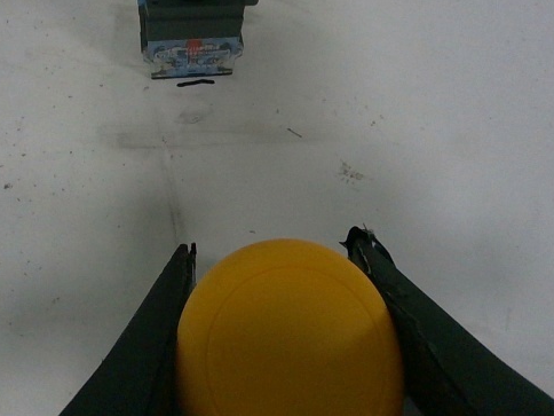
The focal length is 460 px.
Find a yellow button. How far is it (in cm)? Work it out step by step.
Position in the image: (286, 330)
Endpoints: (179, 328), (393, 328)
Size in pixels = 393 - 179 = 214 px
Physical size ≈ 3.5 cm
Depth = focal length · physical size / size in pixels = 460 · 3.5 / 214 = 7.5 cm
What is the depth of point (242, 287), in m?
0.074
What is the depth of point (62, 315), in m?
0.140
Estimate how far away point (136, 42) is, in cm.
18.1
